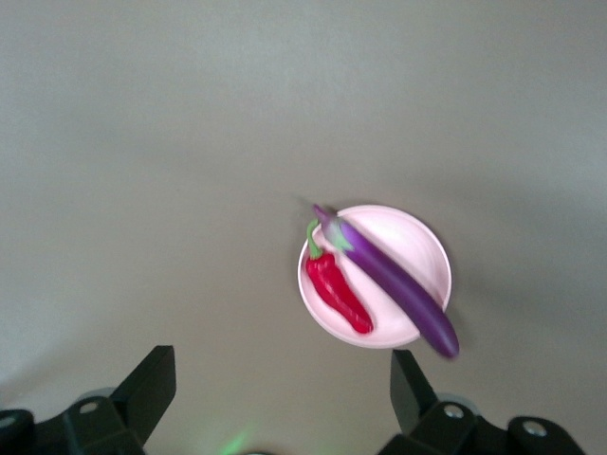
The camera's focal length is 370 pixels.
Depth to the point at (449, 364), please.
51.9 cm

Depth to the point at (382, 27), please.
41.9 cm

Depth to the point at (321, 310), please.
52.0 cm

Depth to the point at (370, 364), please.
55.0 cm

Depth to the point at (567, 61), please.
38.7 cm

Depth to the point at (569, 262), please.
44.3 cm

